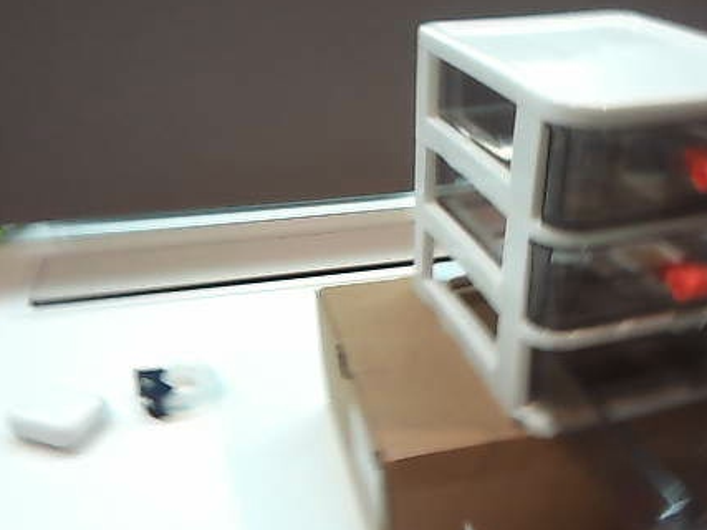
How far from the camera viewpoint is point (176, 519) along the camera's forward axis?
0.43m

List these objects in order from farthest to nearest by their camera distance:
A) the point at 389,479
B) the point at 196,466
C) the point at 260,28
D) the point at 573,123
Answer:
the point at 260,28 → the point at 196,466 → the point at 389,479 → the point at 573,123

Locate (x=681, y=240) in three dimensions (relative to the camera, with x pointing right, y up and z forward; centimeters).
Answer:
(14.5, 1.1, 32.6)

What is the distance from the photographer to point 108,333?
0.62 meters

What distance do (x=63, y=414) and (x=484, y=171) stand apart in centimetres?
31.3

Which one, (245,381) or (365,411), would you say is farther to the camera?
(245,381)

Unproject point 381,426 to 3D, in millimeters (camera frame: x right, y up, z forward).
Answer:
(13, -77, 355)

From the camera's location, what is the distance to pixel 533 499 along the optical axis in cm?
36.4

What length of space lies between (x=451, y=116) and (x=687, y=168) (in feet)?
0.46

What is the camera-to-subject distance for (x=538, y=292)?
324 mm

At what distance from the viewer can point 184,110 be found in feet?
2.43

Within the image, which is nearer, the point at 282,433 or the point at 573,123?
the point at 573,123

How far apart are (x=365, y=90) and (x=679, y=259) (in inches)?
18.88

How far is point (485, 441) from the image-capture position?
1.124ft

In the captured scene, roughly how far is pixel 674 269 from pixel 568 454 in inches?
4.09

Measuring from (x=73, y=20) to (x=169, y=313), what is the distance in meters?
0.28

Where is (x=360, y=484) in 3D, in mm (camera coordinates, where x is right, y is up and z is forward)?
(4, -122, 414)

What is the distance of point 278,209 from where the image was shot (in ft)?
2.69

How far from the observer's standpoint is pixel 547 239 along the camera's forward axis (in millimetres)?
307

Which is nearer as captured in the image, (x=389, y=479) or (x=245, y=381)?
(x=389, y=479)

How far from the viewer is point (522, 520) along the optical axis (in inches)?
14.53

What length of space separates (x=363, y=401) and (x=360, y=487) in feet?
0.23

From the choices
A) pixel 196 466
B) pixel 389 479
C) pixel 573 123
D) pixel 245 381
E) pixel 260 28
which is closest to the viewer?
pixel 573 123
